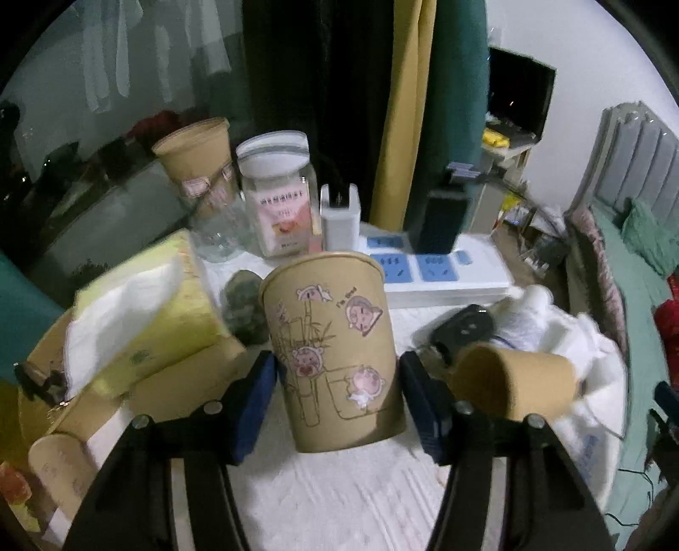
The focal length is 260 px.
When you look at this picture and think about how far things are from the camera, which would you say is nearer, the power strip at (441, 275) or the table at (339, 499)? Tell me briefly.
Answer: Closer: the table
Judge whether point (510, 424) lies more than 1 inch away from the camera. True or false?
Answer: True.
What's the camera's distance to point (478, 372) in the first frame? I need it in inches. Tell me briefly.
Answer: About 5.5 inches from the camera.
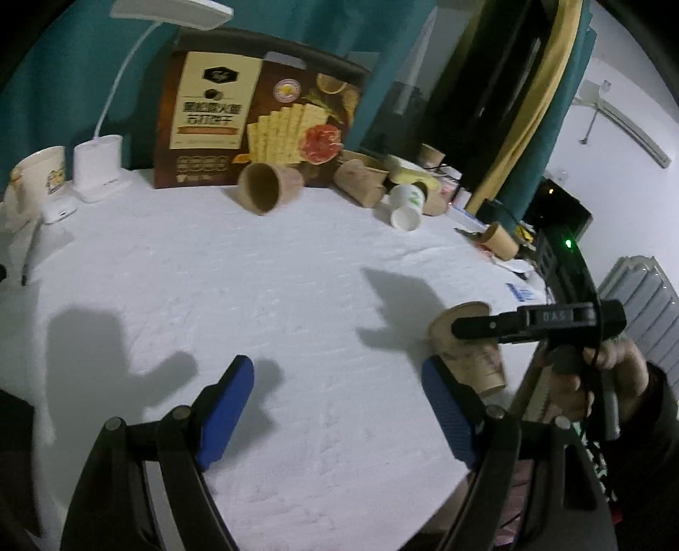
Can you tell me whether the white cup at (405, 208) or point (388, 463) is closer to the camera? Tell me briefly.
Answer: Point (388, 463) is closer to the camera.
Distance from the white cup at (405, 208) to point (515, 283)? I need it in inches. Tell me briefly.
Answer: I get 12.9 inches.
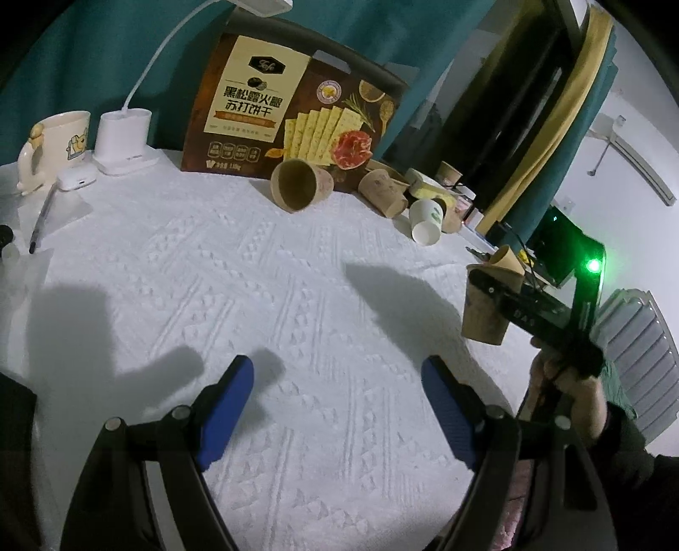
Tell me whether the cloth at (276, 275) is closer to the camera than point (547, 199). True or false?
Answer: True.
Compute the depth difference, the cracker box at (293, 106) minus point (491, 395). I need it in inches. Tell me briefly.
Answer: The cracker box at (293, 106) is farther by 2.1 inches.
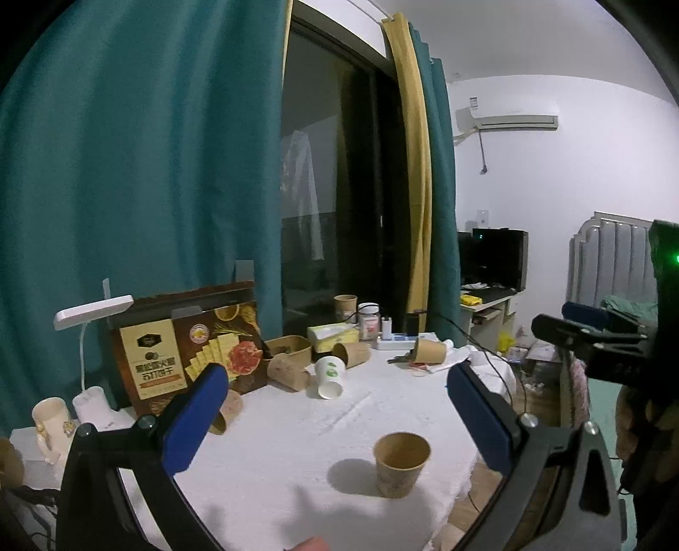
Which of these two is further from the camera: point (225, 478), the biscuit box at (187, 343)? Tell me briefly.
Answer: Farther: the biscuit box at (187, 343)
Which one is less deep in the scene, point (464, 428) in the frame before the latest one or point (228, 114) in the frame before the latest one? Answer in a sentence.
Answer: The nearer one is point (464, 428) in the frame before the latest one.
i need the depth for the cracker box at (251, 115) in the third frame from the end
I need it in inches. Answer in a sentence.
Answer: The camera is 12.3 inches from the cracker box at (251, 115) in the third frame from the end.
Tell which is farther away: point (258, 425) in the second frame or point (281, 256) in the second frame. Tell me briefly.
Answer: Looks like point (281, 256) in the second frame.
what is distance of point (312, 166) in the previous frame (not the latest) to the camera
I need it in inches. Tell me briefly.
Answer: Roughly 12.3 inches.
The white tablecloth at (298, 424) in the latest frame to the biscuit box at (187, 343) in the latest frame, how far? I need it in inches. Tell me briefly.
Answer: Best guess: 10.6 inches.
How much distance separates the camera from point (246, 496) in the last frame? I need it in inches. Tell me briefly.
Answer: Close to 10.6 inches.
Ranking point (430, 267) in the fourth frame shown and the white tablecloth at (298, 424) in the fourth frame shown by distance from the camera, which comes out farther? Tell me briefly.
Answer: My answer is point (430, 267) in the fourth frame shown.
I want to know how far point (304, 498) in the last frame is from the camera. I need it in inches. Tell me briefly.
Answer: About 11.0 inches.
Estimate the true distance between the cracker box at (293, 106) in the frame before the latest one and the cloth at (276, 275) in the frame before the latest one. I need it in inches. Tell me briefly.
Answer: 10.5 inches or so.
